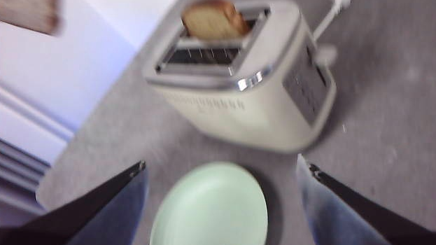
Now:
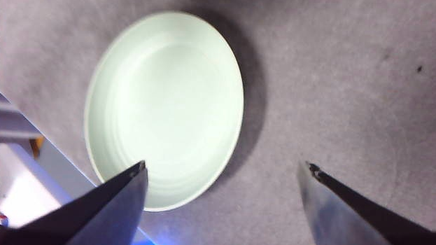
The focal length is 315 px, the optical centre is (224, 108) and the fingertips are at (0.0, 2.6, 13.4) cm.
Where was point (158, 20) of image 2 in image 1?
[207, 168]
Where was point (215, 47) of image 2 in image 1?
[246, 183]
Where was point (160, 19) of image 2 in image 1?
[209, 167]
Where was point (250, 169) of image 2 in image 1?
out of view
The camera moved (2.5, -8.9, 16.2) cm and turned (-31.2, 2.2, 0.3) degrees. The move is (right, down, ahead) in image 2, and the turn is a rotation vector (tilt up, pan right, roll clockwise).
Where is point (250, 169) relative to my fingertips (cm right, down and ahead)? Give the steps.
Match in image 1: out of view, so can't triangulate
Depth ≈ 28.3 cm
Right of the camera = (x − centre x) × depth ÷ focal length = (250 − 224) × 28.3 ÷ 315 = 2.3 cm
Down from the camera = (y − centre y) × depth ÷ focal length = (169 − 108) × 28.3 ÷ 315 = 5.5 cm
From the fingertips = (right, down, depth) − fingertips = (2.3, 5.5, 28.3) − (0.0, 2.6, 13.4) = (2.3, 2.9, 14.9) cm
Would the fingertips close on that exact spot? no
